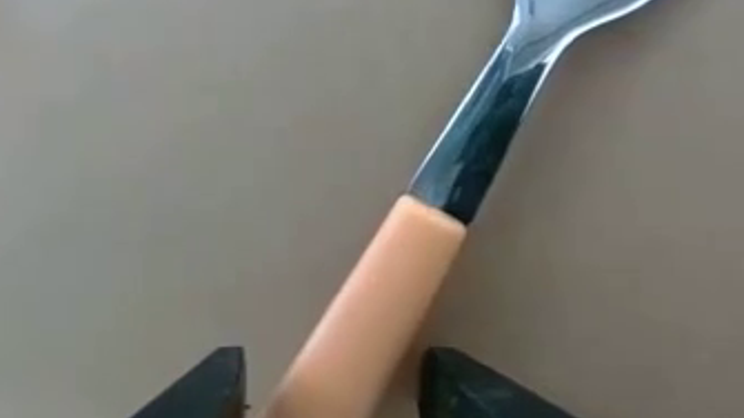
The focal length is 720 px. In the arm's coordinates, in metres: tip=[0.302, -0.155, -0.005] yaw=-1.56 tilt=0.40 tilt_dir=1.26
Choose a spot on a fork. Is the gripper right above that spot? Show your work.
Fork: pixel (345, 345)
Going straight down, the gripper lands at: (358, 389)
Error right in the image ≈ -0.001 m
Error up in the image ≈ 0.008 m
Image right, in the arm's axes = (cos(yaw), sin(yaw)) = (cos(-1.56), sin(-1.56)) = (0.011, -1.000)
Image up, in the arm's axes = (-sin(yaw), cos(yaw)) = (1.000, 0.011)
Move = error right × image right + error up × image up = -0.001 × (0.011, -1.000) + 0.008 × (1.000, 0.011) = (0.008, 0.001) m
New position = tip + move = (0.302, -0.155) + (0.008, 0.001) = (0.310, -0.154) m
Length of the move = √(0.008² + 0.001²) = 0.008 m
Lined up (within 0.02 m)? 0.008 < 0.02, so yes
